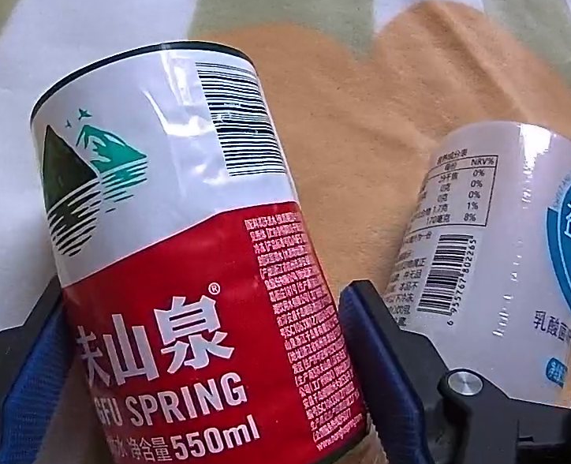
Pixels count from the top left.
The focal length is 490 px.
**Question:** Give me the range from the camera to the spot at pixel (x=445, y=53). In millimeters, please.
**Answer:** Approximately 195 millimeters

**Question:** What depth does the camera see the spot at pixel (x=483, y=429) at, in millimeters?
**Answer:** Approximately 71 millimeters

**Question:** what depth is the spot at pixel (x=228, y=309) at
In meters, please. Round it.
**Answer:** Approximately 0.09 meters

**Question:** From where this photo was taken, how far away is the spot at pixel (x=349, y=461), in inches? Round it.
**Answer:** Approximately 4 inches

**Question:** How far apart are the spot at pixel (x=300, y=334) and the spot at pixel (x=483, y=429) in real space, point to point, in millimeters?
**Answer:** Approximately 39 millimeters

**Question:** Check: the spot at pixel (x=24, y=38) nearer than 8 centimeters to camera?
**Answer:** No

